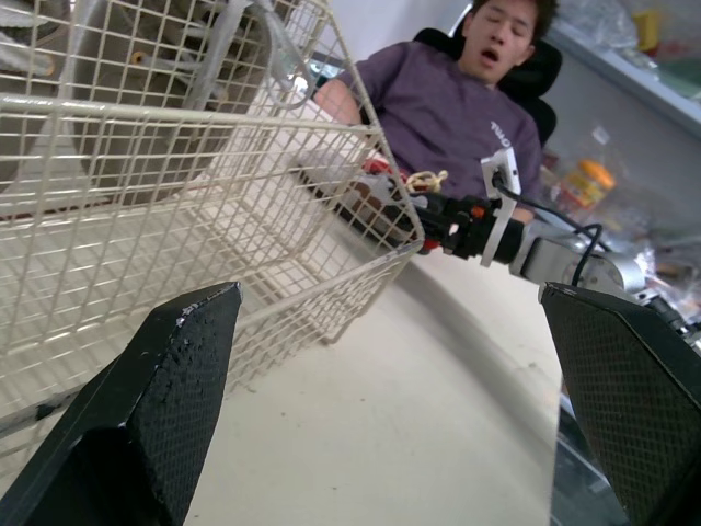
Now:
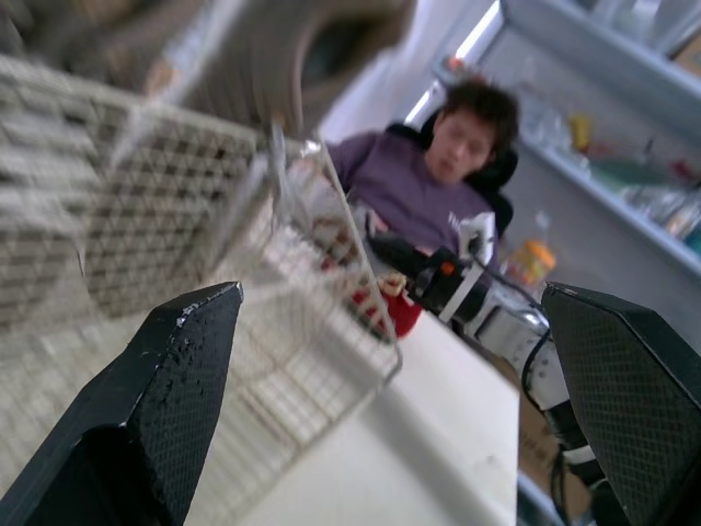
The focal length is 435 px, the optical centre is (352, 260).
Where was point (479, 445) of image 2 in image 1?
[517, 348]
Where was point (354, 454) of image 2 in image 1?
[375, 344]
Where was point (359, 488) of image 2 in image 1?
[379, 374]
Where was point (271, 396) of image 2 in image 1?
[281, 282]
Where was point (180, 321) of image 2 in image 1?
on the gripper
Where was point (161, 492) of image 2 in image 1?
on the gripper
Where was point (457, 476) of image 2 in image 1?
[490, 373]
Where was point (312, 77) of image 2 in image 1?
out of view
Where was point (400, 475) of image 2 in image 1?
[426, 367]
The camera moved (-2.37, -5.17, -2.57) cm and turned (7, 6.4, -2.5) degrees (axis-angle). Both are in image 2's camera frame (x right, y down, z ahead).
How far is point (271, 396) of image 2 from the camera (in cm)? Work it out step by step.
Match in image 1: (281, 282)
Lens distortion: small
Without the rotation = (281, 282) rotated by (-7, -6.4, 2.5) degrees = (226, 333)
Disparity in y = 333 − 396 = -63 px
Pixels from centre = 333 − 260 = 73 px
Depth = (focal length × move down − pixels from centre × move ahead) ÷ disparity = (435 × (-5.17) − 73 × (-2.57)) ÷ (-63) = (-2248.95 − (-187.61)) ÷ (-63) = -2061.34 ÷ (-63) = 32.7 cm
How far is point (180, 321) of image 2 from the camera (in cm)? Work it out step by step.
Match in image 1: it moves with the camera, so can't triangulate
Depth by eye ≈ 7.0 cm
